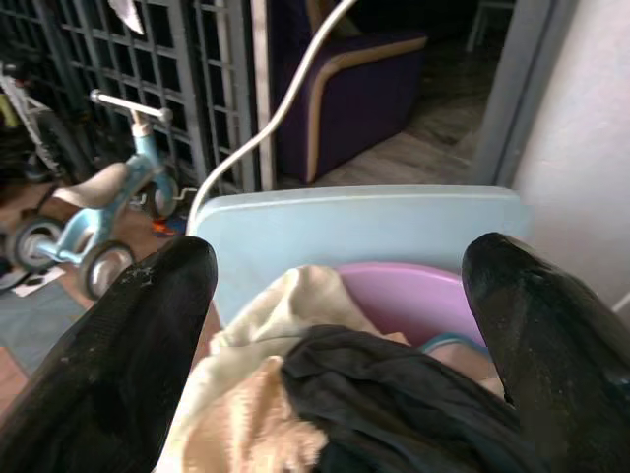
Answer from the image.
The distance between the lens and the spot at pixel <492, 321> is 3 inches.
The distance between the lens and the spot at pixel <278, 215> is 16 inches.
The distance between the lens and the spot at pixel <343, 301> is 16 inches.
